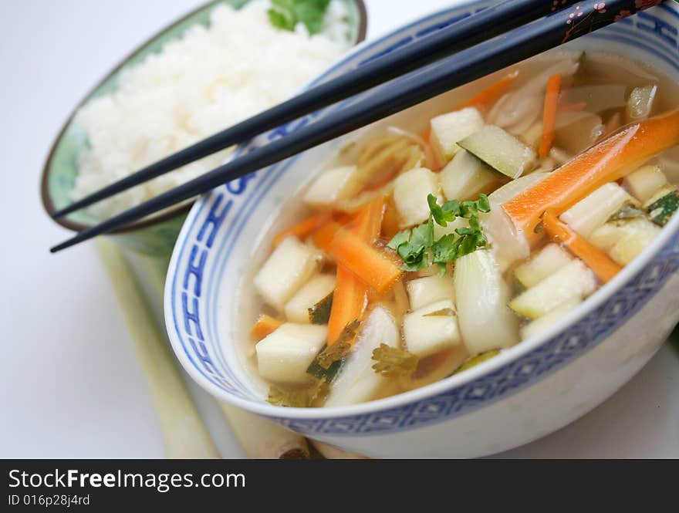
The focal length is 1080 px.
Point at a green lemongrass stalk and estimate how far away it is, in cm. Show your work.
Location: (157, 364)
Edges: (106, 241), (197, 457)
Span in the image = sqrt((197 - 106)^2 + (457 - 241)^2) = 234 px
Physical span ≈ 7.4 cm
Distance from the camera = focal length * physical span / span in the image = 1080 * 7.4 / 234 = 34.2 cm
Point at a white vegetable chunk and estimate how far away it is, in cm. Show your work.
Location: (483, 304)
Edges: (473, 252), (493, 349)
Span in the image = sqrt((493 - 473)^2 + (349 - 252)^2) = 99 px
Physical span ≈ 2.4 cm
Distance from the camera = focal length * physical span / span in the image = 1080 * 2.4 / 99 = 26.2 cm
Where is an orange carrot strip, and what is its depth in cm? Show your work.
Location: (347, 278)
Edges: (332, 343), (376, 198)
Span in the image = sqrt((376 - 332)^2 + (343 - 198)^2) = 152 px
Physical span ≈ 4.2 cm
Distance from the camera = focal length * physical span / span in the image = 1080 * 4.2 / 152 = 29.8 cm
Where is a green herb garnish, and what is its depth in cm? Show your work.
Location: (448, 243)
Edges: (401, 258), (490, 208)
Span in the image = sqrt((490 - 401)^2 + (258 - 208)^2) = 102 px
Physical span ≈ 2.6 cm
Distance from the camera = focal length * physical span / span in the image = 1080 * 2.6 / 102 = 27.5 cm
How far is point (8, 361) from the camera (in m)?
0.381
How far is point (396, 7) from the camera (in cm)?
45.4
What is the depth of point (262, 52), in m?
0.414
